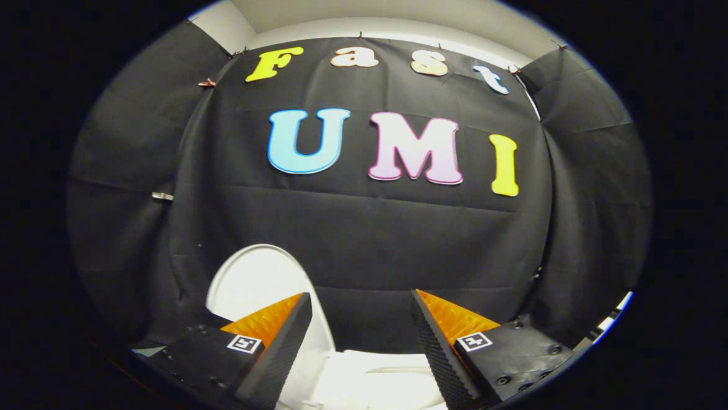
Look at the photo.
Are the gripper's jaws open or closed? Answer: Open.
Looking at this photo, what's the depth of the spot at (234,159)? Roughly is fine. Answer: 0.72 m
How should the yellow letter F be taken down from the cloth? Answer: Peel it off gently by its edges.
In this picture, how far from the camera is the black cloth wall at (363,241)? Roughly is fine. Answer: 0.71 m
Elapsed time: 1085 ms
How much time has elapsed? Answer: The elapsed time is 1085 ms.
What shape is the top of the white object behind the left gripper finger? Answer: Its top is rounded, like an arch.
